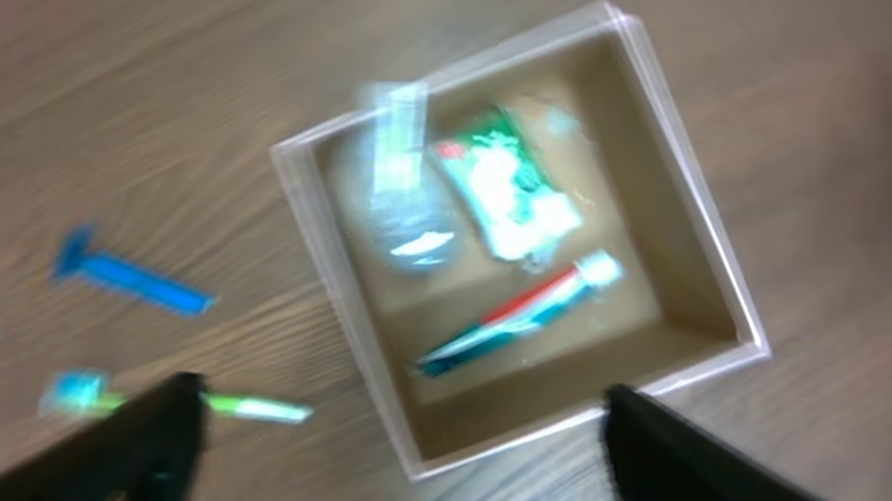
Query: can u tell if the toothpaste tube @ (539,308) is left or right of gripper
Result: right
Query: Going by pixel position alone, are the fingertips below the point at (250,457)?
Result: no
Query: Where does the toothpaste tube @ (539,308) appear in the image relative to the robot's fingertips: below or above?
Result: above
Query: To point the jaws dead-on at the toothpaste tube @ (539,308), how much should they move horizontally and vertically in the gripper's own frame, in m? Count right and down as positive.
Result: 0.093, 0.127
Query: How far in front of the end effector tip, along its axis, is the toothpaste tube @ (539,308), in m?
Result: 0.210
